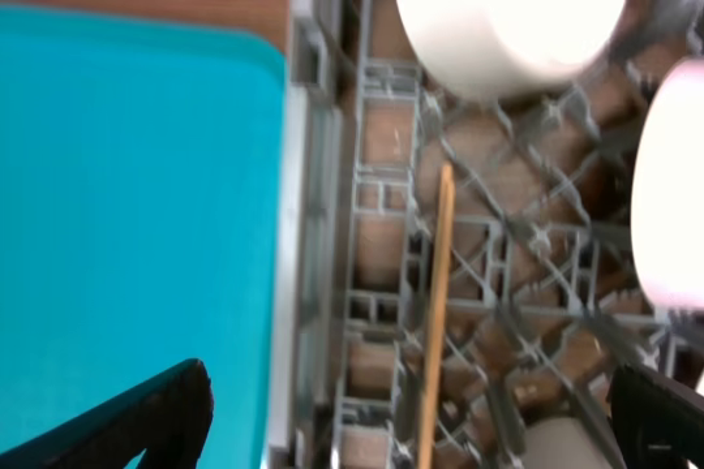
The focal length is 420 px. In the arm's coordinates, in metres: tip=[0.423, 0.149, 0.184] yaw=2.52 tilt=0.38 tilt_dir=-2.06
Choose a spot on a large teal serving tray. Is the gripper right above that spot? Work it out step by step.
Large teal serving tray: at (141, 102)
Where the gripper would land: (425, 273)
Offset right in the picture ~ -0.195 m
Offset up in the picture ~ 0.112 m
Picture right, in the arm's axes = (cos(yaw), sin(yaw)) = (cos(2.52), sin(2.52)) = (-0.813, 0.582)
Picture up, in the arm's axes = (-sin(yaw), cos(yaw)) = (-0.582, -0.813)
Move = offset right * picture right + offset up * picture up = -0.195 * (-0.813, 0.582) + 0.112 * (-0.582, -0.813) = (0.093, -0.205) m
Goal = tip + move = (0.423, 0.149) + (0.093, -0.205) = (0.516, -0.056) m
Length of the move = sqrt(0.093**2 + (-0.205)**2) = 0.225 m
Lined up (within 0.02 m)? 0.225 >= 0.02, so no
